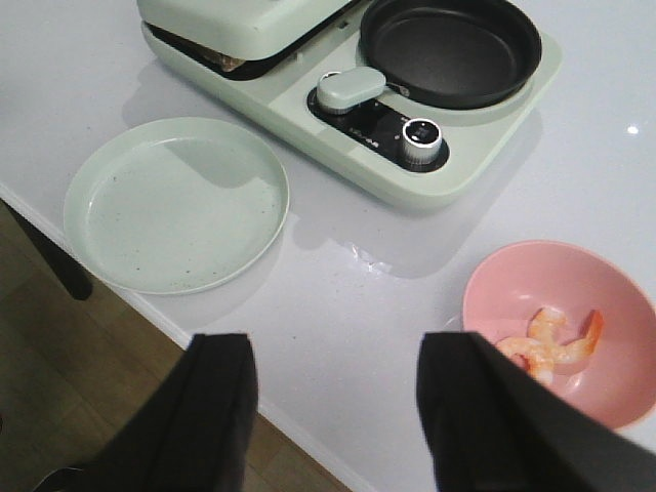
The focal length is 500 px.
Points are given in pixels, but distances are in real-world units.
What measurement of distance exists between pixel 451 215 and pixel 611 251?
0.454 feet

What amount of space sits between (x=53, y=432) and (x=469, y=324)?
1.044 metres

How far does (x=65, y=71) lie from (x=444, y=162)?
41.2 centimetres

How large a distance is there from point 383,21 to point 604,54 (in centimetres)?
27.6

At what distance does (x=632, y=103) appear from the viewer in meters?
0.542

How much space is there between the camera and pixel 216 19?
0.413 meters

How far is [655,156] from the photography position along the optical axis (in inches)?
19.72

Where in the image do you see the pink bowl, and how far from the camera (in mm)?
[513,282], 383 mm

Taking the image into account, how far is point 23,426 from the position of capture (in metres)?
1.074

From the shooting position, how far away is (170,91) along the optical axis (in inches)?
20.79

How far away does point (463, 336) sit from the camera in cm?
10.7

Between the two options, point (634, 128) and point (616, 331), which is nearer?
point (616, 331)

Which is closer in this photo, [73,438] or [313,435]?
[313,435]

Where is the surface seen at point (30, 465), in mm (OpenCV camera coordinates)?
(-598, 470, 1031)

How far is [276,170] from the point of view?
0.453 m

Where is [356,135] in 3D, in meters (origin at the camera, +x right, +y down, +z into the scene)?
(0.026, -0.082, 0.420)

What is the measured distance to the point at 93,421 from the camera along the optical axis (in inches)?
42.69

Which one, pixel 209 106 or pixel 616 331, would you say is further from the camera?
pixel 209 106
